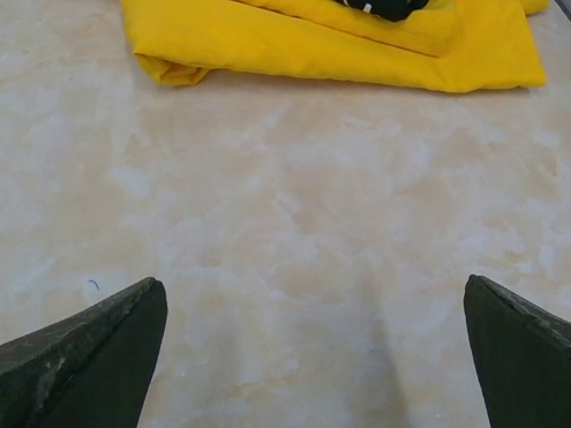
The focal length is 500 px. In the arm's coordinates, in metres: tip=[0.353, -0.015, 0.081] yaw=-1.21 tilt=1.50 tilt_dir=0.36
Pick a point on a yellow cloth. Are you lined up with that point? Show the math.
Yellow cloth: at (215, 17)
Spot straight below the gripper: (309, 369)
Error right in the picture: about -0.056 m
Error up in the picture: about 0.177 m
Picture right, in the arm's axes = (cos(yaw), sin(yaw)) = (cos(-1.21), sin(-1.21)) = (0.353, -0.936)
Picture up, in the arm's axes = (-sin(yaw), cos(yaw)) = (0.936, 0.353)
Move = error right * picture right + error up * picture up = -0.056 * (0.353, -0.936) + 0.177 * (0.936, 0.353) = (0.146, 0.115) m
Target = tip + move = (0.353, -0.015) + (0.146, 0.115) = (0.499, 0.100) m
Length of the move = sqrt(0.146^2 + 0.115^2) = 0.186 m
Lined up (within 0.02 m)? 0.186 >= 0.02, so no
